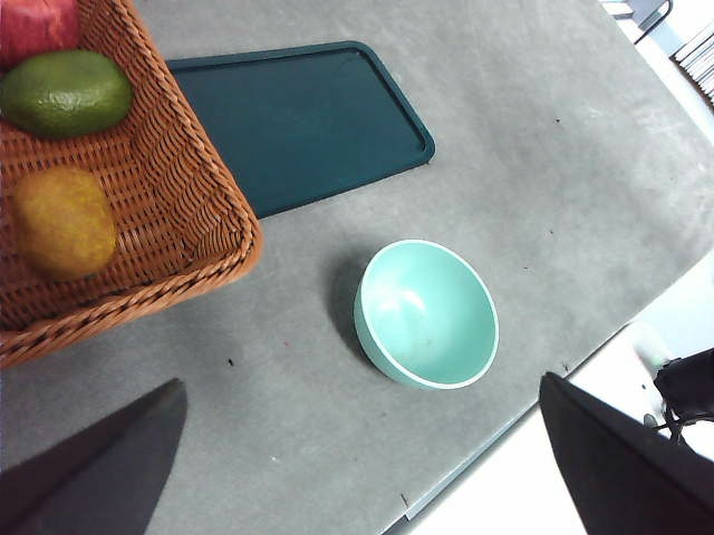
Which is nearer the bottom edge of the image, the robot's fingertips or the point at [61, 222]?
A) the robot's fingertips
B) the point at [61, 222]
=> A
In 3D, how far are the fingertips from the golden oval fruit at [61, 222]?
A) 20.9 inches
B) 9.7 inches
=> B
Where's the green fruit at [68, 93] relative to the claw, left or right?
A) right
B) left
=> B
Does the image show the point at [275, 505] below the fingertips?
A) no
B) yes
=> B
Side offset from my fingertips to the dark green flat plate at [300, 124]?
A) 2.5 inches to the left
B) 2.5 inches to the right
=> A
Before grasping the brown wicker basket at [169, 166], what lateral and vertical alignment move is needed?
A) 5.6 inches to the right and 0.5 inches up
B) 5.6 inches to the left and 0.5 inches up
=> B
